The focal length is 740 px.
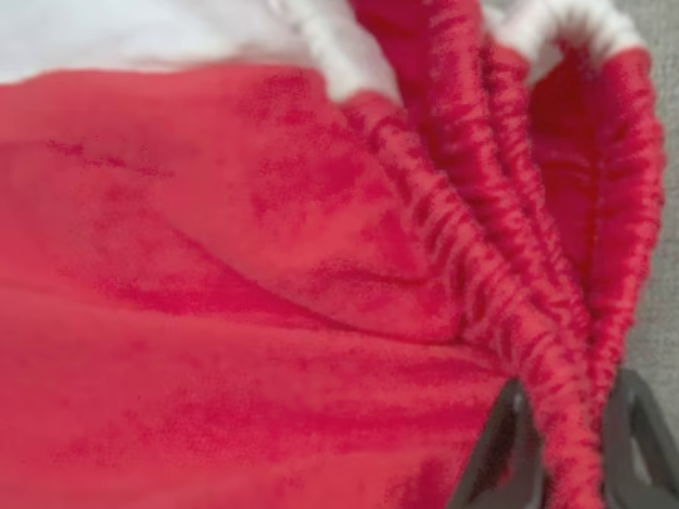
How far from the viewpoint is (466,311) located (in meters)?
0.108

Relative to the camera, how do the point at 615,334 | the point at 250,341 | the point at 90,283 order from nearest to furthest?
the point at 615,334 → the point at 250,341 → the point at 90,283

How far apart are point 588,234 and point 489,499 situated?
0.048 metres

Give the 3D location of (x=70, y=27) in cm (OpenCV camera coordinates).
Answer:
(-4.7, -4.1, 15.7)

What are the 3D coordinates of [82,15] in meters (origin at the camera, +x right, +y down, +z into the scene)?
(-0.045, -0.043, 0.155)

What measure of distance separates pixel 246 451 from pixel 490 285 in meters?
0.053

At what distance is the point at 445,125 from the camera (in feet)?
0.359

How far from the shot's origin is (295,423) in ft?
0.405

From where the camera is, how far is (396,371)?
11.6cm

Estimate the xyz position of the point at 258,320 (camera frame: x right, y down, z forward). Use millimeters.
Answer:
(-13, 11, 131)

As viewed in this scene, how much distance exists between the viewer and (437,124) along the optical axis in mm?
111

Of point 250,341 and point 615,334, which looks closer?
point 615,334

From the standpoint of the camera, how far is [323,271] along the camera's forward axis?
12.2 cm

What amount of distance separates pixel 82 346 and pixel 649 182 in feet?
0.326

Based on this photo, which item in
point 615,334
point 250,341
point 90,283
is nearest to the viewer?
point 615,334

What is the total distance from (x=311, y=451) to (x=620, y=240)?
0.196 feet

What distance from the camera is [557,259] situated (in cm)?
10.3

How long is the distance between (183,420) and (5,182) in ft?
0.193

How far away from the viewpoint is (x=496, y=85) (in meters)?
0.109

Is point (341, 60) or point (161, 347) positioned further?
point (161, 347)

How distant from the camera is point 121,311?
140 millimetres

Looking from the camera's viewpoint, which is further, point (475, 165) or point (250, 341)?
point (250, 341)
